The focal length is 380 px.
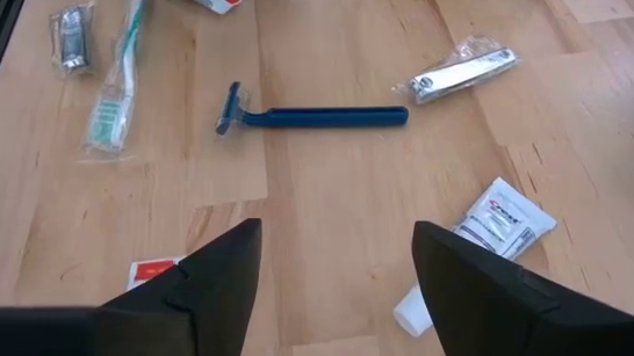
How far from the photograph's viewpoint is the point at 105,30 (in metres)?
0.286

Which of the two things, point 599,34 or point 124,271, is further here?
point 599,34

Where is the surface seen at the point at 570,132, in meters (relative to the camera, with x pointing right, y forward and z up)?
(0.152, 0.227, 0.027)

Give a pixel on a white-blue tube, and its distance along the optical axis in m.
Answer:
(492, 224), 0.190 m

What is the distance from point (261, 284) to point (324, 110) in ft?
0.358

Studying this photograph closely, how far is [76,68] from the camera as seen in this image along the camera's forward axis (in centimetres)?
25.3

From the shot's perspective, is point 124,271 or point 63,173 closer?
point 124,271

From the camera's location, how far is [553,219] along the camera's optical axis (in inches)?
7.92

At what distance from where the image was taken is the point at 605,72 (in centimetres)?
24.7

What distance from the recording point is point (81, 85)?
0.260 metres

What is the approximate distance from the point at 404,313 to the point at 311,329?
46 millimetres

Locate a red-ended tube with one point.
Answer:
(156, 271)

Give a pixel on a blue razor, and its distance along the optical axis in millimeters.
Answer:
(312, 115), 230 millimeters

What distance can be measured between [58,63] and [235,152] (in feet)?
0.493

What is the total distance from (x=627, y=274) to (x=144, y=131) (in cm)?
28.0

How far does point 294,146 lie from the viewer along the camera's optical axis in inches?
9.04

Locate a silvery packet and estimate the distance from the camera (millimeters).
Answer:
[465, 72], 238 millimeters

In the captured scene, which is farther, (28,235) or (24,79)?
(24,79)

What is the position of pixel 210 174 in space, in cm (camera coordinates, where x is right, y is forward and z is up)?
(-6.3, 22.3, 0.2)

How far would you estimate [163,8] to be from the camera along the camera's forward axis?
0.294 metres

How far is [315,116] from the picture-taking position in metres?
0.230
